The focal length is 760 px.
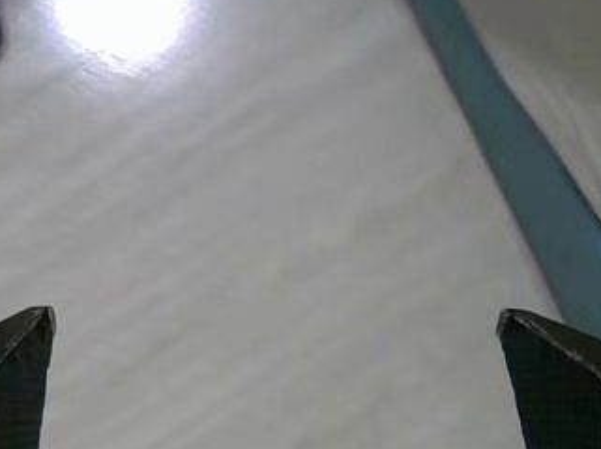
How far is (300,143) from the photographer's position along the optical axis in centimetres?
62.0

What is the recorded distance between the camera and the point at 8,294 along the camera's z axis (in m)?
0.605

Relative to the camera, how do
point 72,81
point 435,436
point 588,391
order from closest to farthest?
point 588,391
point 72,81
point 435,436

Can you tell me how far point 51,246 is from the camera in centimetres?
59.8

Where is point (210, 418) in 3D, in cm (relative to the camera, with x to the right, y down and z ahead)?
(-8.5, 18.3, 70.6)

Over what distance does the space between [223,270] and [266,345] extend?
9.0cm

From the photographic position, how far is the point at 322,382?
2.392 feet

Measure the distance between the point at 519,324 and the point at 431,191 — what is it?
0.561 meters

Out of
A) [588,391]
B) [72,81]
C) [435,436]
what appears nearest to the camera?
[588,391]

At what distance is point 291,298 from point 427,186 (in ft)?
0.505

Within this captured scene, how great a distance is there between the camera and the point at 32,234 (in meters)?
0.590

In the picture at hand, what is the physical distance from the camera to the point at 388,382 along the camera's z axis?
752 mm

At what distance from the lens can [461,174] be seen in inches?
26.27

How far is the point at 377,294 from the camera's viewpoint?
2.298ft

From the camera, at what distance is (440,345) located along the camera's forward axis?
748mm

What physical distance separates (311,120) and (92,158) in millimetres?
178

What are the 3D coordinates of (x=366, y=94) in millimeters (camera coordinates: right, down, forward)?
(51, -105, 615)

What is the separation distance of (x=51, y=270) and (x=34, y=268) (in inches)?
0.54

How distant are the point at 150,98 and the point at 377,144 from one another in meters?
0.191

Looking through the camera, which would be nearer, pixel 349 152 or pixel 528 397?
pixel 528 397

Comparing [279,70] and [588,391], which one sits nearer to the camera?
[588,391]

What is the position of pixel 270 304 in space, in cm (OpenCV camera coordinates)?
(-2.8, 7.0, 67.5)
